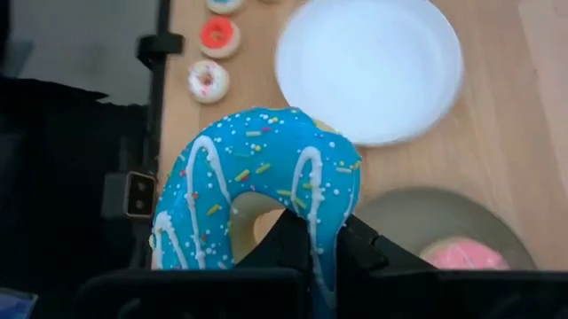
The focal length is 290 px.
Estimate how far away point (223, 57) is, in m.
0.337
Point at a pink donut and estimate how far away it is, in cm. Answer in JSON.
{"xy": [456, 253], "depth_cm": 24.0}
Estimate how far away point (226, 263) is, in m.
0.094
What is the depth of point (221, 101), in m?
0.330
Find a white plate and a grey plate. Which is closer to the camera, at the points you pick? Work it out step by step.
White plate: at (369, 62), depth ≈ 31.1 cm
Grey plate: at (421, 216), depth ≈ 27.3 cm
Comparison: 27.3 < 31.1
Answer: grey plate
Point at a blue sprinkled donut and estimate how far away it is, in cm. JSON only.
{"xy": [269, 153], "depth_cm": 8.7}
